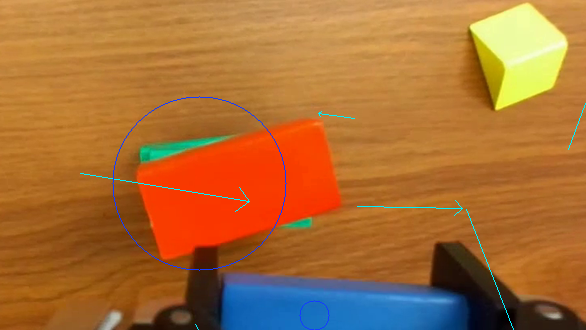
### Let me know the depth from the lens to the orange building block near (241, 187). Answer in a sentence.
The image puts the orange building block near (241, 187) at a depth of 18.2 centimeters.

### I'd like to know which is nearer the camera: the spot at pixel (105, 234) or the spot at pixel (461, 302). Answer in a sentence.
Looking at the spot at pixel (105, 234) and the spot at pixel (461, 302), the camera sits closer to the spot at pixel (461, 302).

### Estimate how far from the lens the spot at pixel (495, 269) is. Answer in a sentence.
Along the camera's viewing axis, the spot at pixel (495, 269) is 29.5 centimeters out.

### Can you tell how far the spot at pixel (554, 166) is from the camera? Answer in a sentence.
In camera coordinates, the spot at pixel (554, 166) has a depth of 29.6 centimeters.

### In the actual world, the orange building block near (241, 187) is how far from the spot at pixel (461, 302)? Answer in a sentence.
From the orange building block near (241, 187) to the spot at pixel (461, 302) it is 7.3 centimeters.

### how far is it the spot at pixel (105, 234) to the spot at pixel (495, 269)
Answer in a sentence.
The distance separating the spot at pixel (105, 234) and the spot at pixel (495, 269) is roughly 18.7 centimeters.

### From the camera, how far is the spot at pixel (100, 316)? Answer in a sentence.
From the look of it, the spot at pixel (100, 316) is 11.2 centimeters from the camera.

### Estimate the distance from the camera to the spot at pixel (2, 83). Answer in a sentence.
The estimated depth of the spot at pixel (2, 83) from the camera is 24.9 centimeters.

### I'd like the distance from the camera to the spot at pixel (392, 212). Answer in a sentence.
From the lens, the spot at pixel (392, 212) is about 28.4 centimeters away.

